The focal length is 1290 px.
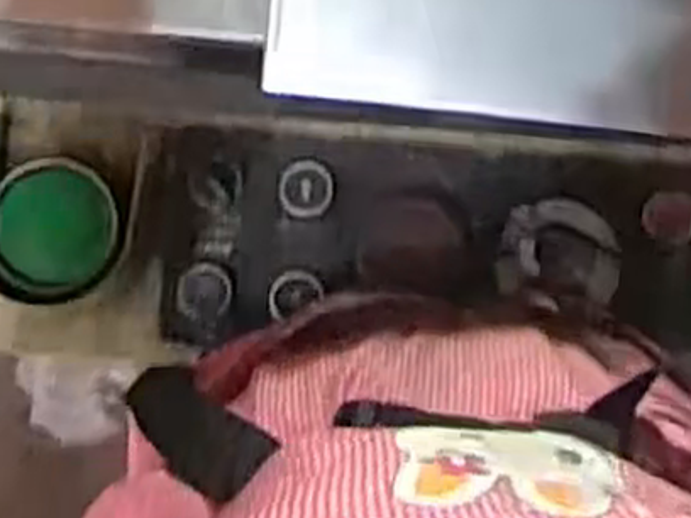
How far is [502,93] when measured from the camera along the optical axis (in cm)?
59.2

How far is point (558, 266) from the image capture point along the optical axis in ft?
2.327

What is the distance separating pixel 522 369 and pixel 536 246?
188 millimetres

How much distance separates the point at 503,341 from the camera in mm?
549

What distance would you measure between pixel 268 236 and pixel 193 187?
5.0cm

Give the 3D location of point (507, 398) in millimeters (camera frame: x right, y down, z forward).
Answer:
(64, 55, 511)

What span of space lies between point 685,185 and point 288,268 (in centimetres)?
22.6

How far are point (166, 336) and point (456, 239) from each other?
170 millimetres

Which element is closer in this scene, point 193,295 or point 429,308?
point 429,308

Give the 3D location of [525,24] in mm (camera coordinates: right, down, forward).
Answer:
(83, -108, 587)

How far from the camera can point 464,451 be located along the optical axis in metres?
0.382

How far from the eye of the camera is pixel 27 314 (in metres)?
0.735

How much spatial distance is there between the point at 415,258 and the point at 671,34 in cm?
20.7

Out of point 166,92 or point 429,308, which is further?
point 166,92

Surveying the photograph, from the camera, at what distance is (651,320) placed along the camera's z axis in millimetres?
715

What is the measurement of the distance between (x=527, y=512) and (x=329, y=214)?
40.6 cm

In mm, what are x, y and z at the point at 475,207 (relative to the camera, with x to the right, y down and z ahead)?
(72, -29, 715)

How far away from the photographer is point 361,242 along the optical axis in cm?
72.8

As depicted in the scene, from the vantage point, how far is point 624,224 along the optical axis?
2.329ft

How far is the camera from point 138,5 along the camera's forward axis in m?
0.601

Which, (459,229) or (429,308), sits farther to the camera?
(459,229)
